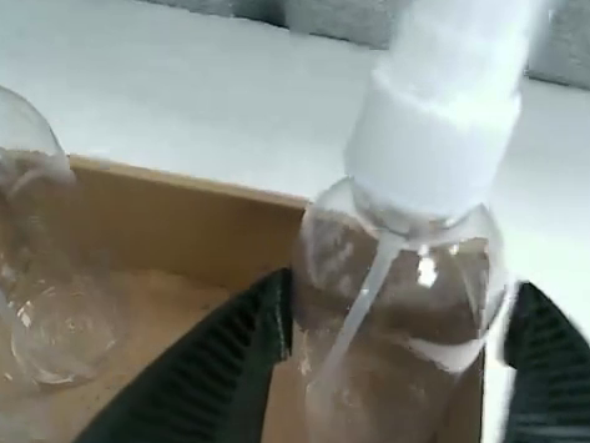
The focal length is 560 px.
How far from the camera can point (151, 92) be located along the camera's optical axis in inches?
11.47

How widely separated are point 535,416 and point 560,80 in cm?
24.2

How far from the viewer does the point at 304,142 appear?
10.39 inches

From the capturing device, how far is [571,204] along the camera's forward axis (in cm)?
23.8

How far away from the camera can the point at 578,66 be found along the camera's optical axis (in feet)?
0.884

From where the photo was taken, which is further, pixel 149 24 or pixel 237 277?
pixel 149 24

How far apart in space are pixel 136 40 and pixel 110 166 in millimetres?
174

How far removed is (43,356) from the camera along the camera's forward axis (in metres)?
0.189

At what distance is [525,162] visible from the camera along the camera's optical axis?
0.834ft

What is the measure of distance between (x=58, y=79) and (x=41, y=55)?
0.084ft

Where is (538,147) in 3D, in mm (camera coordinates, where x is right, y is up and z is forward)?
(116, 35, 260)

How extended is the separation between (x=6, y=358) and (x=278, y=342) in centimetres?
11.1

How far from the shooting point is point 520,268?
21.6 cm

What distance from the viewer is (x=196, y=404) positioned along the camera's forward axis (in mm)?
94

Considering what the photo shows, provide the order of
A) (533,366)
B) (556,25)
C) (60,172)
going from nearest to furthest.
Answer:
1. (533,366)
2. (60,172)
3. (556,25)

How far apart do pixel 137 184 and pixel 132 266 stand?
0.044 metres

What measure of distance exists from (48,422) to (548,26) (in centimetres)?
25.9

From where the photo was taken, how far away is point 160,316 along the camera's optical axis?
0.665ft

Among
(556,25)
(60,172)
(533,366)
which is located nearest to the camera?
(533,366)

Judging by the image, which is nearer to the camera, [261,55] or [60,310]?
[60,310]

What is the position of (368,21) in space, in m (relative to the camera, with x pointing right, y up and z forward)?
(0.038, 0.102, 0.289)

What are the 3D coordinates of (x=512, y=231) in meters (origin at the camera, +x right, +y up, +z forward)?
(0.090, -0.004, 0.228)
